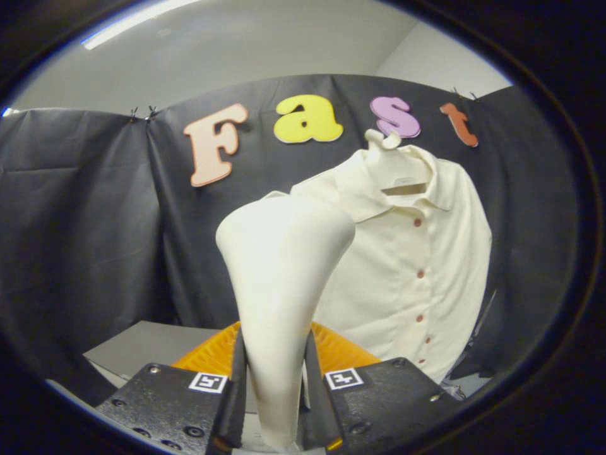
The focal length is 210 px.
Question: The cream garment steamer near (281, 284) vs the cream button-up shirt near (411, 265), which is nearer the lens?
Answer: The cream garment steamer is closer to the camera.

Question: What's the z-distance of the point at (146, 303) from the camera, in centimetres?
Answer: 52 cm.

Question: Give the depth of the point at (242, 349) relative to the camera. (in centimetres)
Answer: I'd say 9 cm.

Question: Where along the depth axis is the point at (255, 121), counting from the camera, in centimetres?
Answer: Depth: 63 cm.

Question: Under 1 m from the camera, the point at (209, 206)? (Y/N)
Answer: Y.

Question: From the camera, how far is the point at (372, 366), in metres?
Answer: Estimated at 0.07 m.

